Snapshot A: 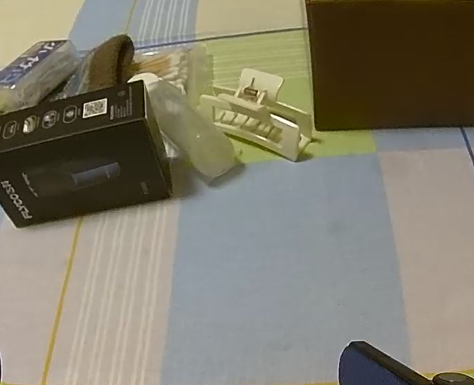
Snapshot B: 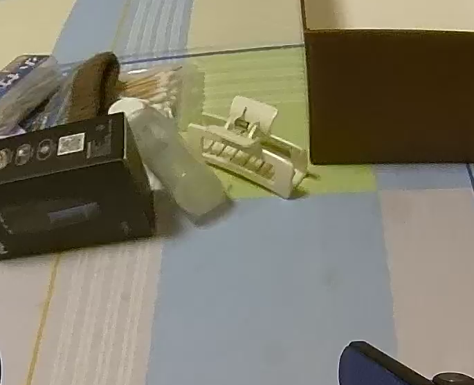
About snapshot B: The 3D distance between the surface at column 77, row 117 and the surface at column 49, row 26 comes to 22.3 centimeters.
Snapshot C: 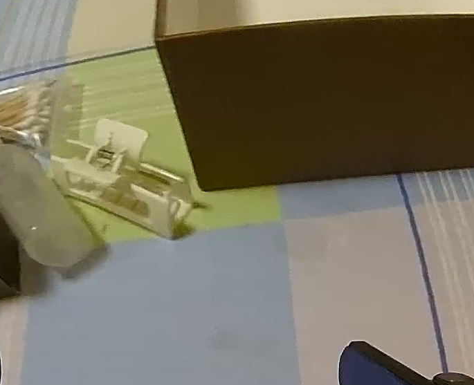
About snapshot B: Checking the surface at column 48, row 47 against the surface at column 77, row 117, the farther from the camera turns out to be the surface at column 48, row 47.
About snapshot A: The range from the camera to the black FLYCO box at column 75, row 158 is 32.9 centimeters.
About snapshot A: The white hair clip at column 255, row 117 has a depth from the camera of 38.7 centimeters.
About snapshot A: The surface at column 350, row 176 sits 36.9 centimeters from the camera.
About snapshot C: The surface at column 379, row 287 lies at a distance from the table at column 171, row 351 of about 11.3 centimeters.
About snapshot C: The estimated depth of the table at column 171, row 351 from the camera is 25.4 centimeters.
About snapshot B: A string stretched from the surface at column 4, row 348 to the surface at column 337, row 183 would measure 25.5 centimeters.
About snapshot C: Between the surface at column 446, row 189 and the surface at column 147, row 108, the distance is 20.5 centimeters.
